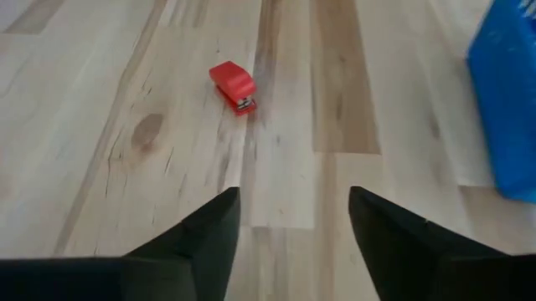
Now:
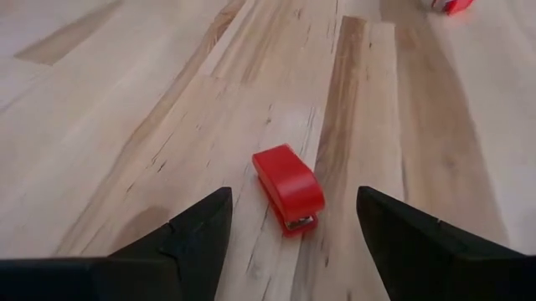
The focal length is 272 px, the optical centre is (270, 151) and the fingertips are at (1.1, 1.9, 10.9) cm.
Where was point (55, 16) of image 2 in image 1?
out of view
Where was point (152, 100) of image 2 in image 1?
[130, 50]
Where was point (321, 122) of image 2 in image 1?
[254, 45]
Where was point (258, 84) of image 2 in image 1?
[206, 25]
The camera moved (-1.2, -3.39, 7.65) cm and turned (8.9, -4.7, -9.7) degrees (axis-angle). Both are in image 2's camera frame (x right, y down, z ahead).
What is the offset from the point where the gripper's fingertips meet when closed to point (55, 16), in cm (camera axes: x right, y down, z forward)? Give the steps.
Match in image 1: out of view, so can't triangulate
Depth ≈ 22.6 cm
Right of the camera ≈ -18.1 cm
Down from the camera ≈ -11.4 cm
Offset = (right, down, depth) - fingertips = (-18.1, -11.4, 22.6) - (1.1, 1.9, 10.9) = (-19.2, -13.3, 11.7) cm
Would the fingertips close on that exact spot? no
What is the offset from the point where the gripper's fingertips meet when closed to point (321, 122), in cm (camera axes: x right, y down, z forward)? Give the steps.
Match in image 1: (254, 45)
Lens distortion: small
With the camera's turn undone = (254, 45) rotated by (-8.9, 4.7, 9.7) degrees = (290, 92)
Disparity in x = 290 - 321 = -31 px
Pixels from centre = 290 - 270 = 20 px
Depth = (focal length · move right - pixels from centre · move ahead) / disparity = (272 · (-1.2) - 20 · 7.65) / (-31) = (-326.4 - 153) / (-31) = -479.4 / (-31) = 15.5 cm
Right of the camera = (x - centre x) · depth / focal length = (321 - 270) · 15.5 / 272 = 2.9 cm
Down from the camera = (y - centre y) · depth / focal length = (122 - 151) · 15.5 / 272 = -1.7 cm
Offset = (right, down, depth) - fingertips = (2.9, -1.7, 15.5) - (1.1, 1.9, 10.9) = (1.8, -3.6, 4.6) cm
Would the fingertips close on that exact spot? no
